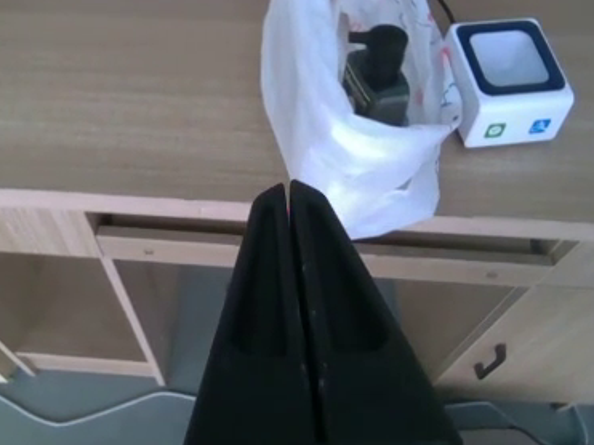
Please compare the bag at (340, 103) and pixel (111, 316) and say which is nearer to the camera. The bag at (340, 103).
Please compare pixel (593, 394) and pixel (351, 133) and say which is nearer to the camera. Pixel (351, 133).
Please compare pixel (279, 60) and pixel (525, 413) and say which is nearer to the camera. Pixel (279, 60).
Please compare pixel (117, 178) and pixel (186, 367) and say which is nearer to the camera. Pixel (117, 178).
Find the real distance, not the image one, between the bag at (340, 103) and pixel (525, 413). I need it in m. Approximately 0.964 metres.
